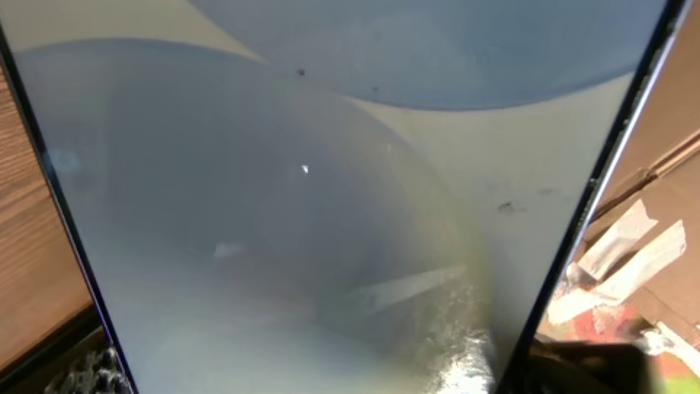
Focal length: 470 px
what is distance of the surface at (342, 214) to the camera
[inches] Return JSON.

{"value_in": 2.7}

what is distance of the surface at (74, 166) to the camera
[inches] Return JSON.

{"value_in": 2.4}

what is distance of the surface at (68, 7) to the camera
[inches] Return JSON.

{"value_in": 2.0}

what is distance of the surface at (613, 311) to the camera
[inches] Return JSON.

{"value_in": 38.5}

what is distance of the surface at (201, 231) to the camera
[inches] Return JSON.

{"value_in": 2.7}

what is distance of the surface at (53, 304) to the camera
[inches] Return JSON.

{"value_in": 12.1}

